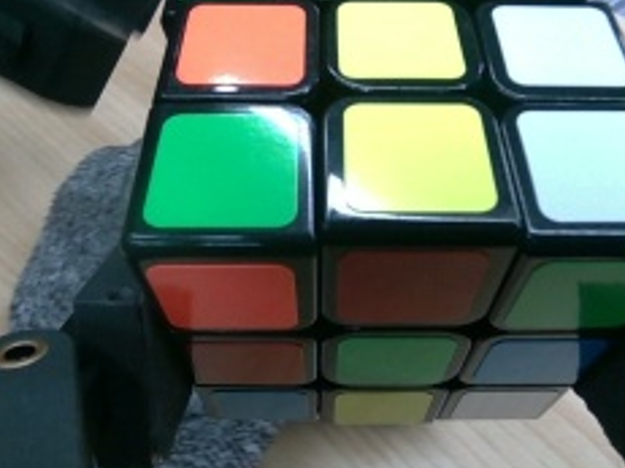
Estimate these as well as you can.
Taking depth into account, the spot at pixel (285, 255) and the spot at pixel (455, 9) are four centimetres apart.
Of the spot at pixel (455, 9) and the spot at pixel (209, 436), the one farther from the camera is the spot at pixel (209, 436).
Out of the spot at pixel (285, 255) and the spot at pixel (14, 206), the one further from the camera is the spot at pixel (14, 206).
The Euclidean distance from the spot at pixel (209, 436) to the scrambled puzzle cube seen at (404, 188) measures twelve centimetres.
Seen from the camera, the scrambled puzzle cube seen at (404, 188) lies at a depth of seven centimetres.
